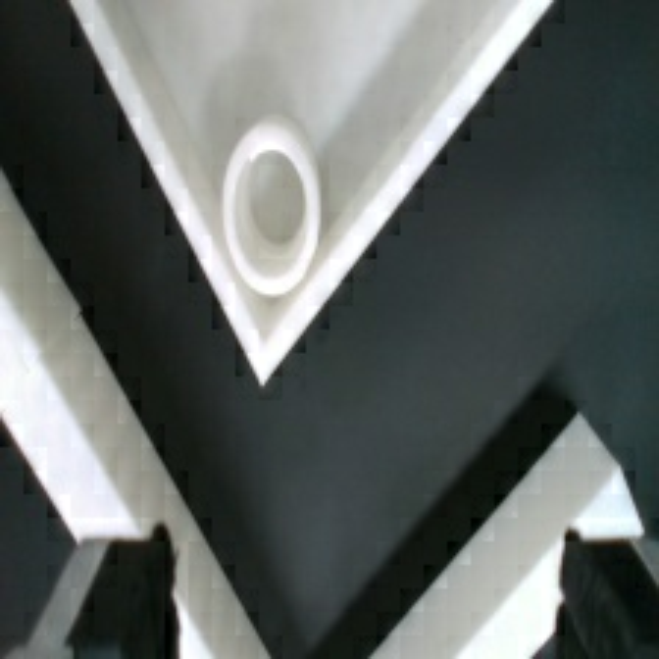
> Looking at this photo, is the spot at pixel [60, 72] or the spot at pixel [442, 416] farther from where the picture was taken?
the spot at pixel [442, 416]
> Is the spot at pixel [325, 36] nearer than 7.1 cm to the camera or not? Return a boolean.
false
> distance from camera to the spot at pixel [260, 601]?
21.4 cm
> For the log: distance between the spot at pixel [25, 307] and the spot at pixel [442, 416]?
16.4 cm
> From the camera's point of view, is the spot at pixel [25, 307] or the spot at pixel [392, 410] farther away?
the spot at pixel [392, 410]
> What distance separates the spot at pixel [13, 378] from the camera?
16.2 cm
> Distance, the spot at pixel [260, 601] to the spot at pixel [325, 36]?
14.2 cm
